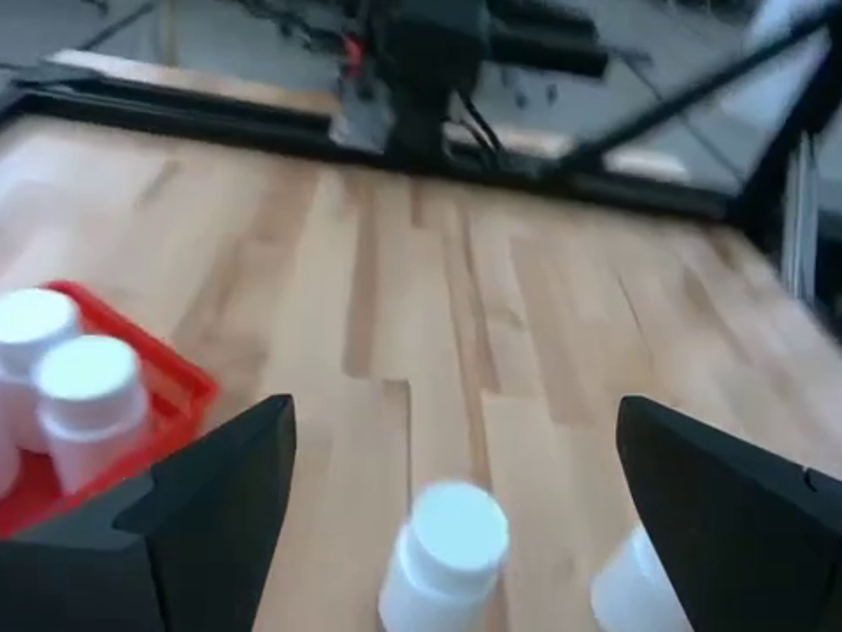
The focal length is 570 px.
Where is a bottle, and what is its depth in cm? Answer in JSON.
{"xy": [451, 541], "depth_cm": 19.8}
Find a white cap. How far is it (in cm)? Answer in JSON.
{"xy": [27, 322], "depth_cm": 23.2}
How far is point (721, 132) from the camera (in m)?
3.604
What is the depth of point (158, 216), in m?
0.433
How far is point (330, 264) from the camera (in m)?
0.429
